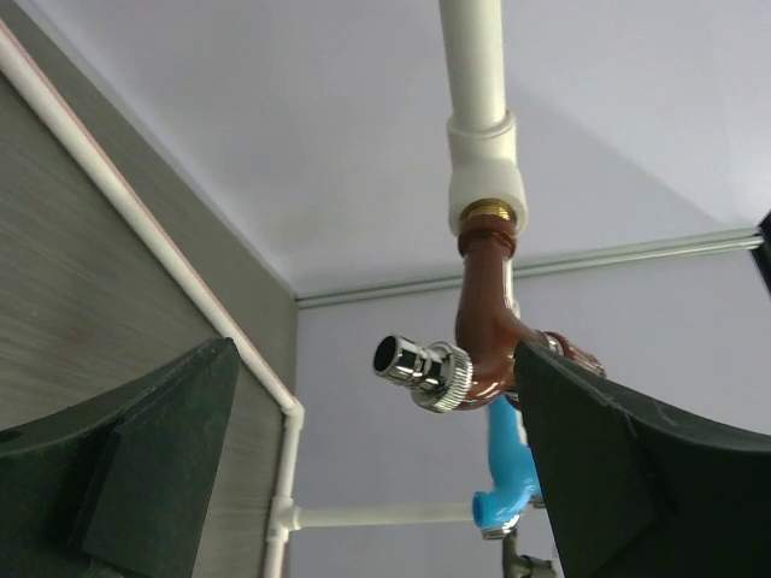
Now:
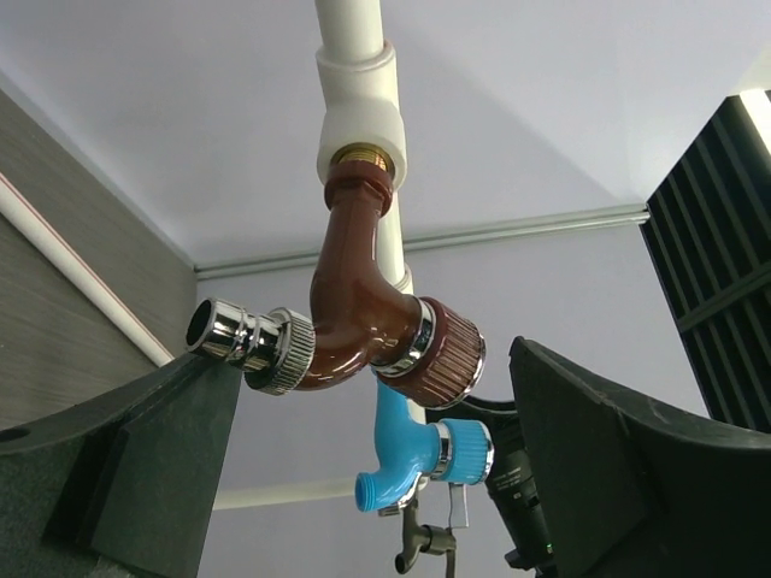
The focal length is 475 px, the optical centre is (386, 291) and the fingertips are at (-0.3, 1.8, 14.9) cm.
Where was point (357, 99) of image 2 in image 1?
[482, 161]
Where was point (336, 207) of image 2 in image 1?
[470, 255]
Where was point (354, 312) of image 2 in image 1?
[495, 345]
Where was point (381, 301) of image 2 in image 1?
[516, 336]
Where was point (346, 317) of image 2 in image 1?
[489, 349]
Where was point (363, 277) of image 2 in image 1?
[498, 315]
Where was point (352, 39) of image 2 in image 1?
[479, 110]
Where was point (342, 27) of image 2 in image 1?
[472, 103]
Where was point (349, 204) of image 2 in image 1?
[482, 252]
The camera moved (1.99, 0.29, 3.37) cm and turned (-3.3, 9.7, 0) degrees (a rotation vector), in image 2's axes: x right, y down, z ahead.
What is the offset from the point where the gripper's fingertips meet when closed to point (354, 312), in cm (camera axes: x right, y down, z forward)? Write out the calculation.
In image 1: (495, 345)
Lens distortion: small
Without the rotation = (495, 345) rotated by (3.3, -9.7, 0) degrees = (412, 316)
Shift in x = 412 − 354 = 58 px
Pixels from centre = 412 − 386 = 26 px
Depth = (focal length × move right − pixels from centre × move ahead) / shift = (475 × 1.99 − 26 × 3.37) / 58 = (945.25 − 87.62) / 58 = 857.63 / 58 = 14.8 cm
Right of the camera = (x − centre x) × depth / focal length = (354 − 386) × 14.8 / 475 = -1.0 cm
Down from the camera = (y − centre y) × depth / focal length = (312 − 291) × 14.8 / 475 = 0.7 cm
From the fingertips = (right, down, depth) − fingertips = (-1.0, 0.7, 14.8) − (-0.3, 1.8, 14.9) = (-0.7, -1.1, -0.1) cm
Is that point where the fingertips would close? maybe
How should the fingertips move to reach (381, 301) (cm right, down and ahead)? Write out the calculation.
In image 1: (516, 336)
Lens distortion: small
Without the rotation = (516, 336) rotated by (3.3, -9.7, 0) degrees = (432, 307)
Shift in x = 432 − 381 = 51 px
Pixels from centre = 432 − 386 = 46 px
Depth = (focal length × move right − pixels from centre × move ahead) / shift = (475 × 1.99 − 46 × 3.37) / 51 = (945.25 − 155.02) / 51 = 790.23 / 51 = 15.5 cm
Right of the camera = (x − centre x) × depth / focal length = (381 − 386) × 15.5 / 475 = -0.2 cm
Down from the camera = (y − centre y) × depth / focal length = (301 − 291) × 15.5 / 475 = 0.3 cm
From the fingertips = (right, down, depth) − fingertips = (-0.2, 0.3, 15.5) − (-0.3, 1.8, 14.9) = (0.1, -1.5, 0.6) cm
Is that point where the fingertips would close? no
